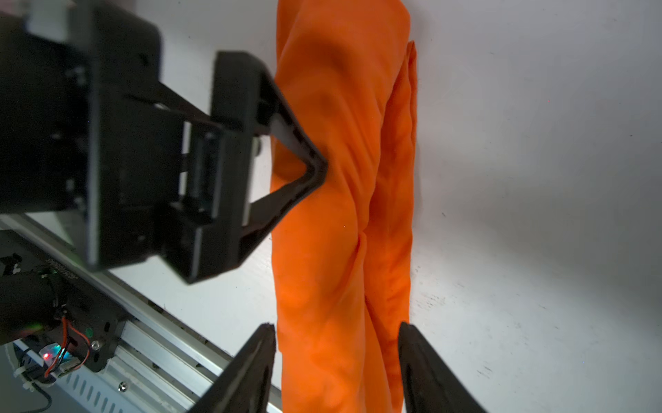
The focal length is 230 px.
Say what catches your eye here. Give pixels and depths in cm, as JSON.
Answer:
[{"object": "orange shorts", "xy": [333, 250], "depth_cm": 13.0}]

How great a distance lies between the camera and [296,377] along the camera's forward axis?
0.140 m

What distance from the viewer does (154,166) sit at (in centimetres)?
6.8

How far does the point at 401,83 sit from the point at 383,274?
0.468 feet

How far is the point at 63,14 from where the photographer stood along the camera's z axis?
0.198ft

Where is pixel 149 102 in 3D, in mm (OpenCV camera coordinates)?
(-50, -27, 64)

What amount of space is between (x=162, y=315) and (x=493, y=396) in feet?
1.043

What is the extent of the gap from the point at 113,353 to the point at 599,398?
450 mm

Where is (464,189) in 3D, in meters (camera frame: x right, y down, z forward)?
(0.110, -0.012, 0.190)

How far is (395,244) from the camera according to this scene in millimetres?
191

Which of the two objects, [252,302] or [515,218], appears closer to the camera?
[515,218]

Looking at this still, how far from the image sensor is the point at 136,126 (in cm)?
6.2

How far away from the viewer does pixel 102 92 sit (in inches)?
2.17

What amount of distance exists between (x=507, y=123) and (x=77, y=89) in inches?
9.58

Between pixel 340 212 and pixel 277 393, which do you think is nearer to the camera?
pixel 340 212

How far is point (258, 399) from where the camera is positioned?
3.11 inches

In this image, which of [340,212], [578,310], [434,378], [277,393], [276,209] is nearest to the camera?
[434,378]

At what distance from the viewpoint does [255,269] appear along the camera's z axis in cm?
22.1
